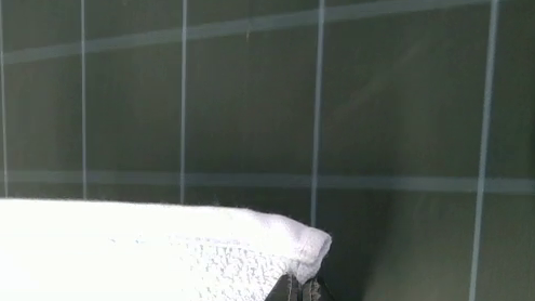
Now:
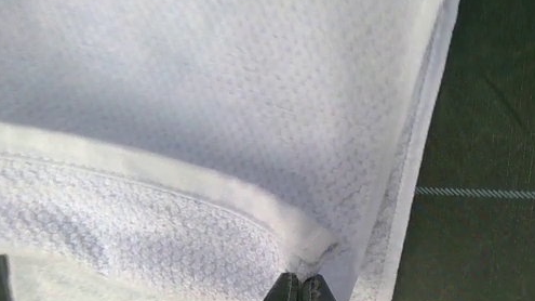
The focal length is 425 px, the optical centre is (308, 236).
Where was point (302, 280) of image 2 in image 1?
moved
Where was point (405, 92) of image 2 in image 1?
out of view
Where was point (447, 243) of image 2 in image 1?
out of view
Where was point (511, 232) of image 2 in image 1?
out of view
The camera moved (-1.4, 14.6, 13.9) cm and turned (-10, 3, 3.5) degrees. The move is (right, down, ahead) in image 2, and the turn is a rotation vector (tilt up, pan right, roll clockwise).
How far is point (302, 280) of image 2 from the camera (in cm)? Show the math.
In image 1: it moved, so can't triangulate
Depth ≈ 15.3 cm
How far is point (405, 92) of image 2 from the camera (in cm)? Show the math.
In image 1: out of view, so can't triangulate
Depth ≈ 15.6 cm
